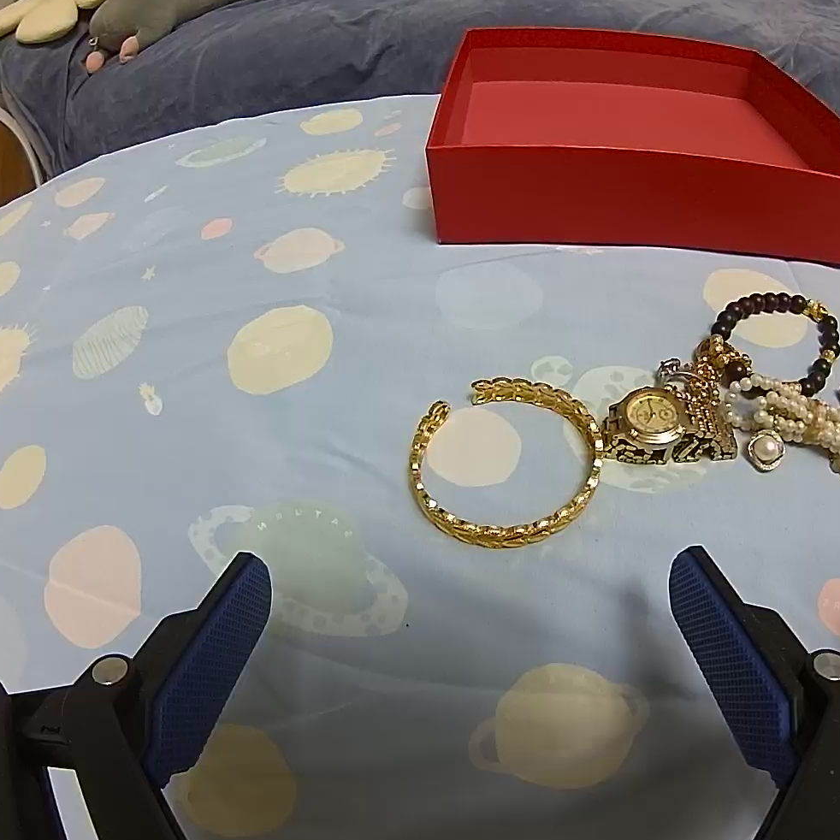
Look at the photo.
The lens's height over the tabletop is 0.140m.
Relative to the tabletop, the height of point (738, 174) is 0.044m.
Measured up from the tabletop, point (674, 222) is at 0.015m.
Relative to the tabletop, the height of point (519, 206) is 0.020m.
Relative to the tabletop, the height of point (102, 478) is 0.000m.
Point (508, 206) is 0.020m above the tabletop.
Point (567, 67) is 0.018m above the tabletop.
